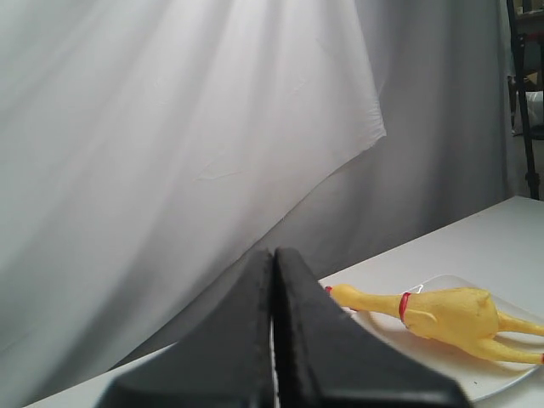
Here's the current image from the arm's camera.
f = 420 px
Operator: Am I right that the surface at [321, 218] is closer to the camera than the plate at [501, 383], or not?
Robot: no
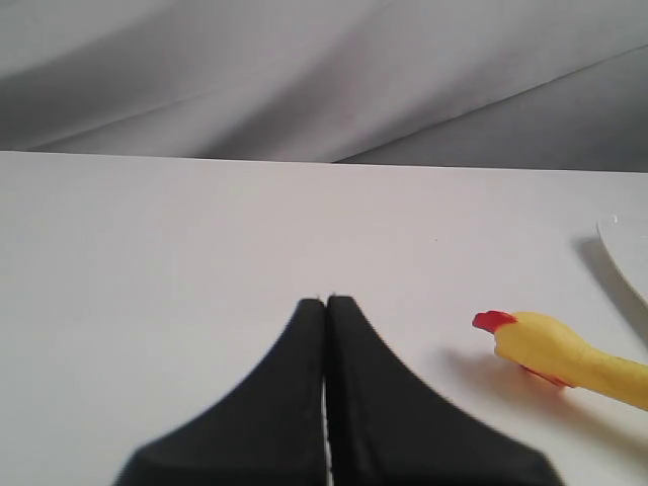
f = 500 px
Operator: Am I right that the plate at [625, 253] is closer to the camera than the surface at [608, 91], or not?
Robot: yes
